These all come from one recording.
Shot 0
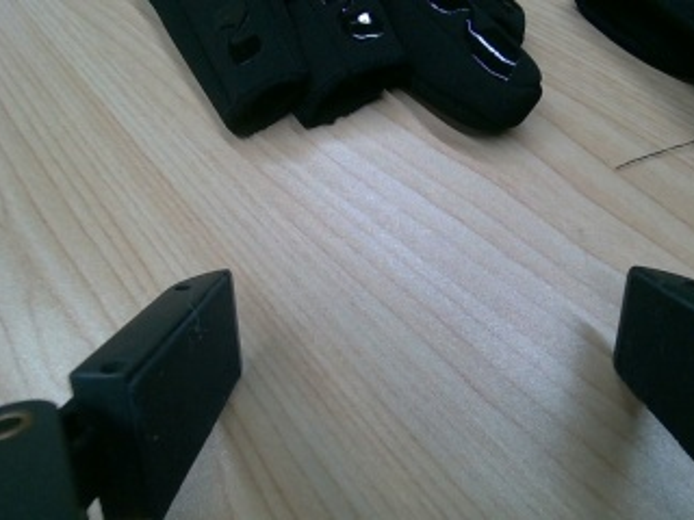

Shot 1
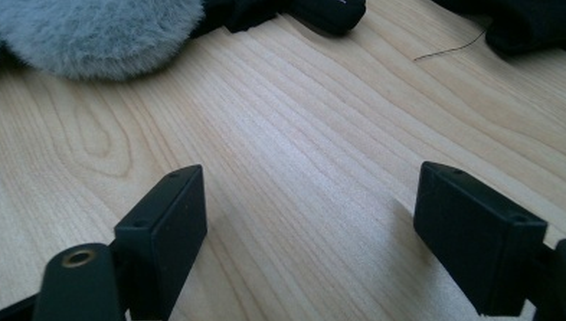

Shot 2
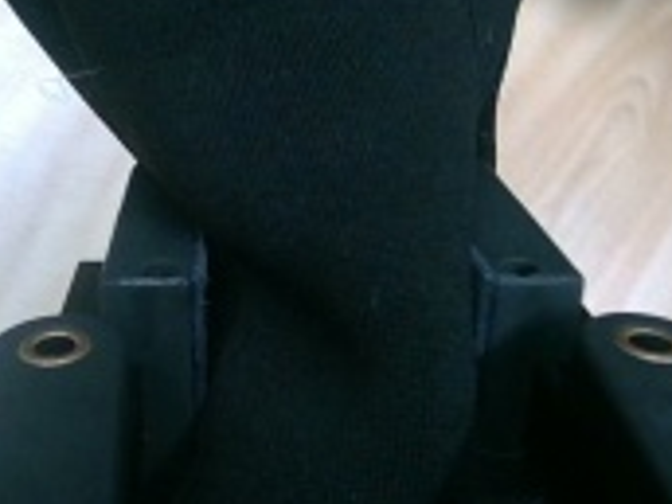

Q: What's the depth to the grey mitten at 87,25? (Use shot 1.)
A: 11.5 centimeters
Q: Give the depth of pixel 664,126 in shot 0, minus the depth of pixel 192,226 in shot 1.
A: 5.1 centimeters
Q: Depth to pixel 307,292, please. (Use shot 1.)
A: 9.5 centimeters
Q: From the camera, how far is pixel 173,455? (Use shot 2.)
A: 8.7 centimeters
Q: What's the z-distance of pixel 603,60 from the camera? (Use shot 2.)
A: 33.8 centimeters
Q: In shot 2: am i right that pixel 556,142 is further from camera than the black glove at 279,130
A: yes
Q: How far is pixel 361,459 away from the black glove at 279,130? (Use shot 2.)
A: 3.3 centimeters
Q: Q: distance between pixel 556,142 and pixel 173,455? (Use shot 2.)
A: 26.0 centimeters
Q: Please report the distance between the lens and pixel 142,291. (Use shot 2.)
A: 8.2 centimeters
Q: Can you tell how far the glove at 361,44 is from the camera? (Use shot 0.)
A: 12.9 centimeters
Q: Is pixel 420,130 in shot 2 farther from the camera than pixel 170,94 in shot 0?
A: no
